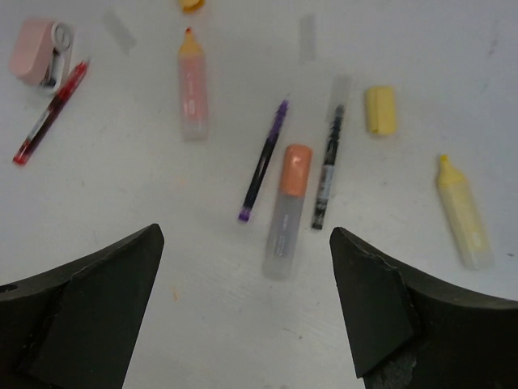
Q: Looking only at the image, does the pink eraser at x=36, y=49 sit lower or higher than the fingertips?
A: Higher.
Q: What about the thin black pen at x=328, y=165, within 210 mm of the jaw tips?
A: Yes.
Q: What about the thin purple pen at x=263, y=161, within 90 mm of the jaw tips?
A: No.
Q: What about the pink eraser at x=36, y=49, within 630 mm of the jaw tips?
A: Yes.
